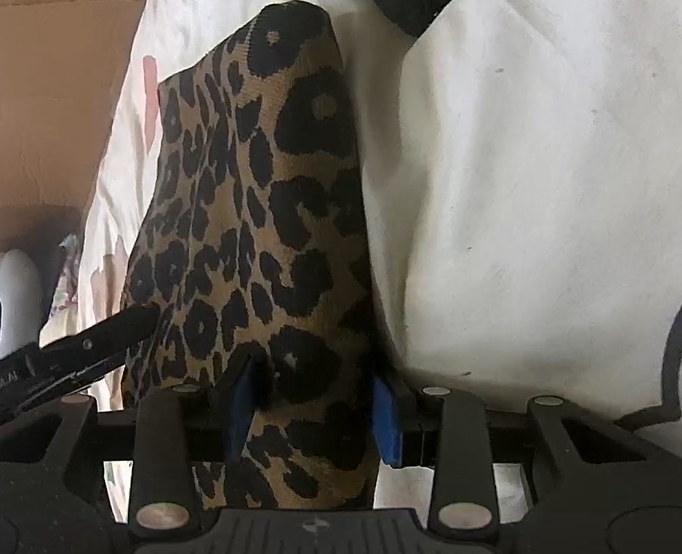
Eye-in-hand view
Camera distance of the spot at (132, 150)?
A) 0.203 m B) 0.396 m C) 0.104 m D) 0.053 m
B
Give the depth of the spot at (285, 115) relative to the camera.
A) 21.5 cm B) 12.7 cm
B
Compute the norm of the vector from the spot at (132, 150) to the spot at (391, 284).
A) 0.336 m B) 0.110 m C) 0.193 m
A
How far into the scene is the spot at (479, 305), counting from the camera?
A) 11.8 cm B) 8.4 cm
A
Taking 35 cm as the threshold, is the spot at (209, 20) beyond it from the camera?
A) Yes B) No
B
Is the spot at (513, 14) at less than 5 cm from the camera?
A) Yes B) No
B
